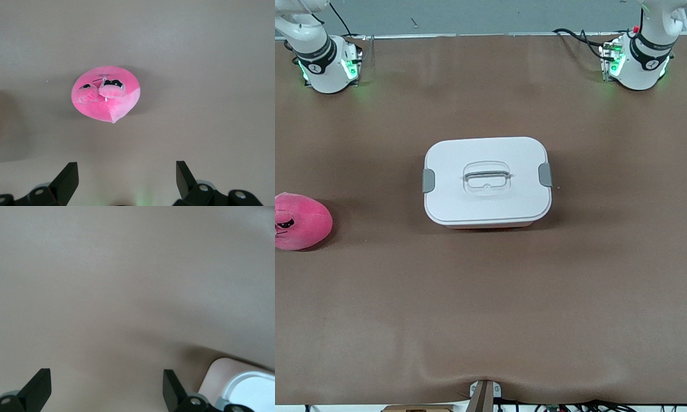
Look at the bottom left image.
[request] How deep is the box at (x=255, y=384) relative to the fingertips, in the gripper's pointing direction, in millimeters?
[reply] 261 millimeters
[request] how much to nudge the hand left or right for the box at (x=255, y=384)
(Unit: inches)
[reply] right 12.8 inches
